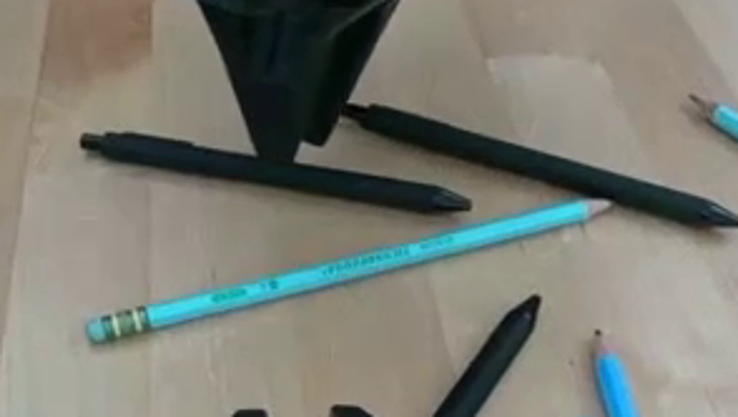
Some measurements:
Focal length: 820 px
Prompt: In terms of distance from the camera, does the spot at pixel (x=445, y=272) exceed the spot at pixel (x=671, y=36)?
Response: No

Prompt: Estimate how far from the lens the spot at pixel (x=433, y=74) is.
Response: 35.5 cm

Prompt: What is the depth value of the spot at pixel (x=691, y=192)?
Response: 32.1 cm

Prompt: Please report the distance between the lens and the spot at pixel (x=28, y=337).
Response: 24.4 cm

